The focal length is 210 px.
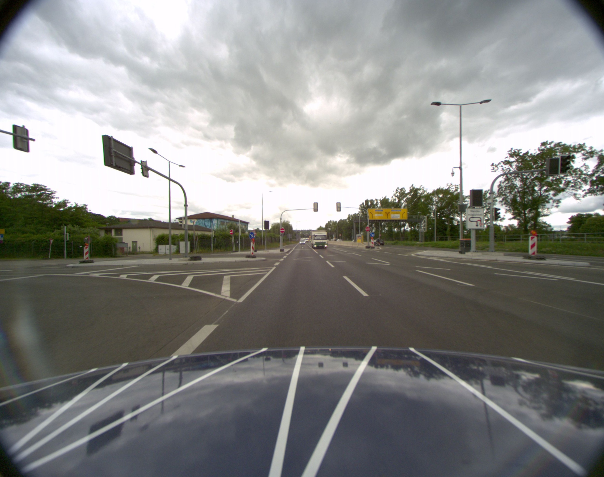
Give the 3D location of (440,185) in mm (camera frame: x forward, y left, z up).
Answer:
(49906, -32450, 12961)

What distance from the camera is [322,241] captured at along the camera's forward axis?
3597 cm

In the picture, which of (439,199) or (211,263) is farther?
(439,199)

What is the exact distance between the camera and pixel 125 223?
1855 inches

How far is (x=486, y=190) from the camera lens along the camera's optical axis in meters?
39.7

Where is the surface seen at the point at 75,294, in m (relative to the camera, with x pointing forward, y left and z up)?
(7.24, 7.78, -1.83)

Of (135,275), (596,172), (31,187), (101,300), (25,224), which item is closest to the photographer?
(101,300)

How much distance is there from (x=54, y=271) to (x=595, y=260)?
36700 millimetres

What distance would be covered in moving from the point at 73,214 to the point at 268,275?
5488 cm

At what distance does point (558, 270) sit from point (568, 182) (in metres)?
34.0

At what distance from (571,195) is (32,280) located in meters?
54.3

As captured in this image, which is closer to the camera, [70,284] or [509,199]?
[70,284]

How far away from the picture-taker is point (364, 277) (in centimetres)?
877

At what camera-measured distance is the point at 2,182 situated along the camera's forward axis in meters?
35.7

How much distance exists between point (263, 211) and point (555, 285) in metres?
40.0

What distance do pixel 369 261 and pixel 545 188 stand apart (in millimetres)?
36139

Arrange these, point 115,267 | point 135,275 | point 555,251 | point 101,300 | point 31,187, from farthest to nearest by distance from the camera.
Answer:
point 31,187, point 555,251, point 115,267, point 135,275, point 101,300

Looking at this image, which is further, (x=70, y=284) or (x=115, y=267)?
(x=115, y=267)

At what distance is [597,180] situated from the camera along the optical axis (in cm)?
2194

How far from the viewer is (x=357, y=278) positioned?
859 centimetres

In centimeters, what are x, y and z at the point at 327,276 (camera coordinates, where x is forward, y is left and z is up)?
(917, -105, -155)

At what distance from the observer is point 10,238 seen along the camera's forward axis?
2795 centimetres

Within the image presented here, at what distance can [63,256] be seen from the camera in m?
28.2
